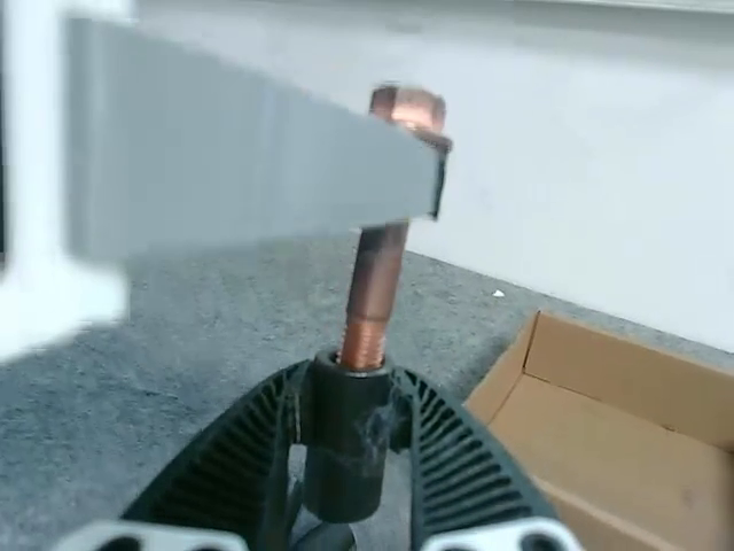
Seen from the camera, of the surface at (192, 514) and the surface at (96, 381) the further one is the surface at (96, 381).
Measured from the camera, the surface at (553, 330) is 13.5 inches away.
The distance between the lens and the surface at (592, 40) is 15.6 inches.
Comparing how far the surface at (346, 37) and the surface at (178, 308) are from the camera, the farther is the surface at (346, 37).
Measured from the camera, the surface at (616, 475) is 11.3 inches away.
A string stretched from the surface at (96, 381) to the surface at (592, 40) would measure 16.7 inches.
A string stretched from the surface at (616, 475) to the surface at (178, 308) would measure 12.8 inches.
